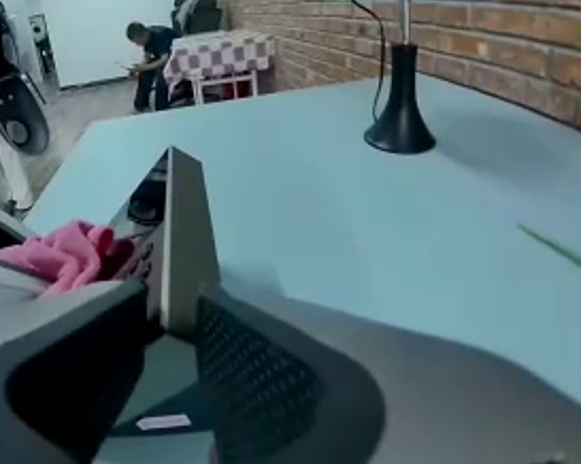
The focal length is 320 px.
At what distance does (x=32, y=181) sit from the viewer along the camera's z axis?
1.722 metres

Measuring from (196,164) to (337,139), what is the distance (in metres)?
0.304

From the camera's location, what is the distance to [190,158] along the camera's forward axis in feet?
0.716

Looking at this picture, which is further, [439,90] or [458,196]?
[439,90]

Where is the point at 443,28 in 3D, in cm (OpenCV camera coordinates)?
(37.0, -40.8, 62.5)

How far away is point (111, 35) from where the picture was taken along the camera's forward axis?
3.403 m

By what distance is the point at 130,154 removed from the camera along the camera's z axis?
1.480 ft

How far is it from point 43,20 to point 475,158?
5.303m

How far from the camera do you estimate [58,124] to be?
2575mm

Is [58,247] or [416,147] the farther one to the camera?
[416,147]

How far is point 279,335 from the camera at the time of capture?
9.0 cm

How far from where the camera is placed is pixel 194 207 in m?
0.171

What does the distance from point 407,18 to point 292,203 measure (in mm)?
273

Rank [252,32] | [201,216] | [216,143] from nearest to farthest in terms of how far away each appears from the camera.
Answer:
[201,216] < [216,143] < [252,32]

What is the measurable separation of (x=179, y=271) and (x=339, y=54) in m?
1.149

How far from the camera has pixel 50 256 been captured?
0.170 meters

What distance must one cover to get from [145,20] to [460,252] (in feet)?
15.640

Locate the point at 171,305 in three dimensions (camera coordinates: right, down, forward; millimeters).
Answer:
(-45, 31, 125)

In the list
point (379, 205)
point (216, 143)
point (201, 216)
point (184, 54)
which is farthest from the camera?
point (184, 54)

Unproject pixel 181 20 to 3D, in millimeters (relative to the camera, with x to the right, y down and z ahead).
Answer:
(-1129, -2374, 2934)

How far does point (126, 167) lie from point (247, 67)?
1486 mm

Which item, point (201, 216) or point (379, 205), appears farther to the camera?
point (379, 205)

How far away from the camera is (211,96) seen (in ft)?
8.593
